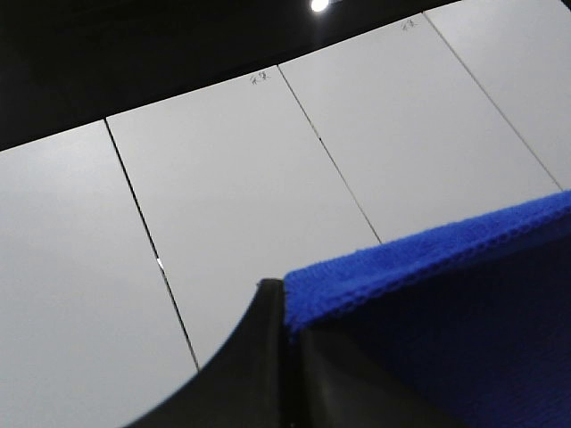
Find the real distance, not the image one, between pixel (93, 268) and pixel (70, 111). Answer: 84.1 centimeters.
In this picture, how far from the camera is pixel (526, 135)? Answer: 101.6 centimeters.
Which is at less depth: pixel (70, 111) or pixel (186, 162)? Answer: Pixel (186, 162).
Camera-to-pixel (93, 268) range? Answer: 79.7 centimeters.
